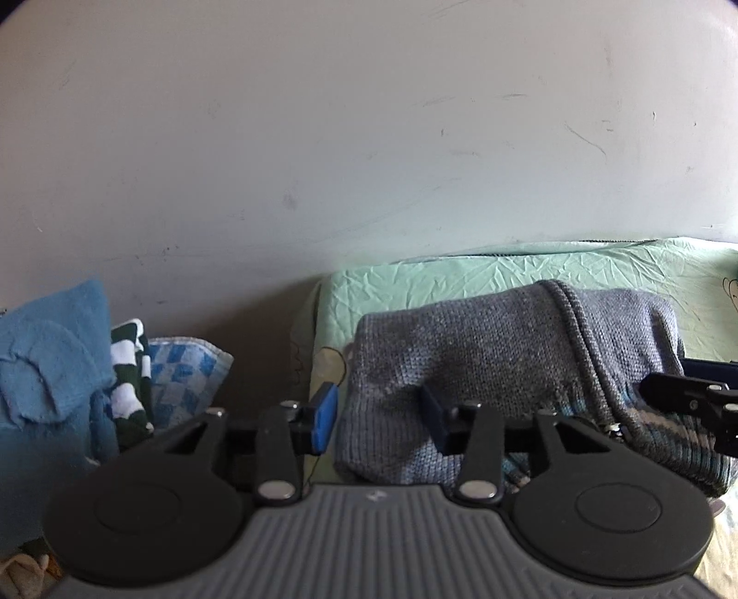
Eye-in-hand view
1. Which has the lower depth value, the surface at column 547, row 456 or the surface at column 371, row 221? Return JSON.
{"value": "surface at column 547, row 456"}
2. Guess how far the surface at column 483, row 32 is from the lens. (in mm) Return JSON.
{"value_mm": 203}
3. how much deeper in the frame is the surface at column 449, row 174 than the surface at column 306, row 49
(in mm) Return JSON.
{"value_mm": 85}
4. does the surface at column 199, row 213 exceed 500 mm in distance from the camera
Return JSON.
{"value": false}
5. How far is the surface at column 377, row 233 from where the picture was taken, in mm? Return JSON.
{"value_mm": 326}
